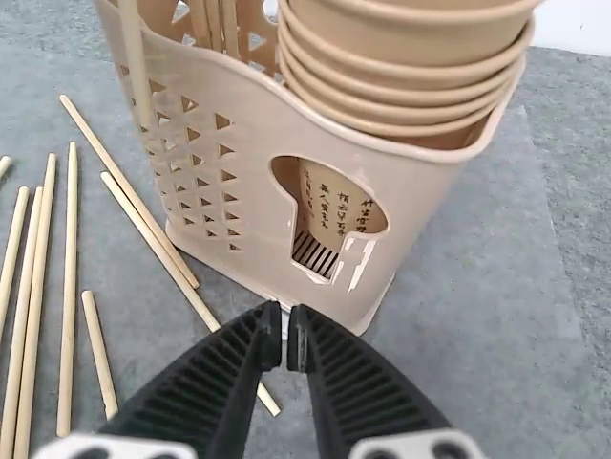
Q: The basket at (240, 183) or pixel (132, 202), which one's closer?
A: The basket at (240, 183).
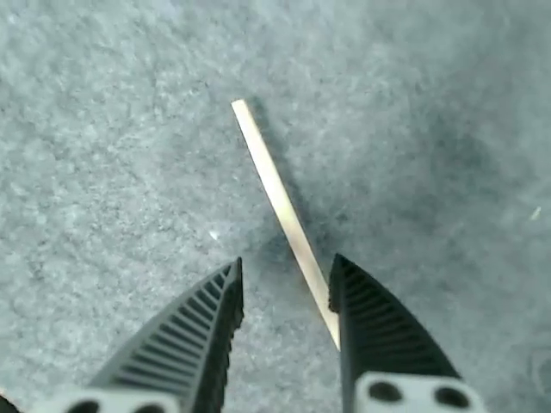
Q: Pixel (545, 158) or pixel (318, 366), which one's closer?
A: Pixel (545, 158).
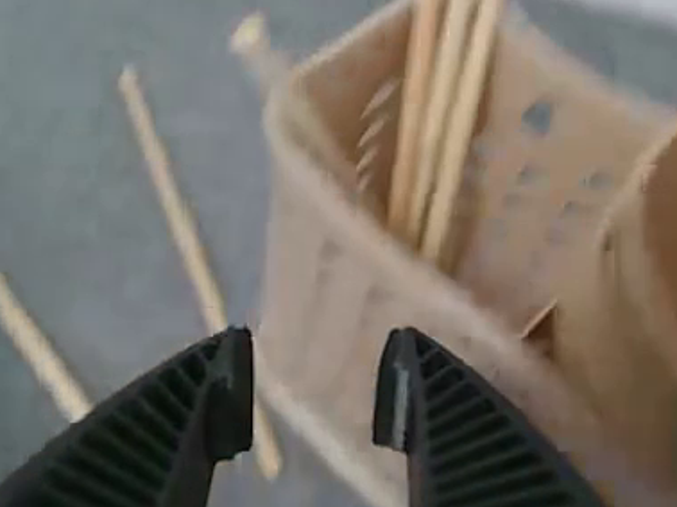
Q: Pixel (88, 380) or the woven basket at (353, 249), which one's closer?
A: The woven basket at (353, 249).
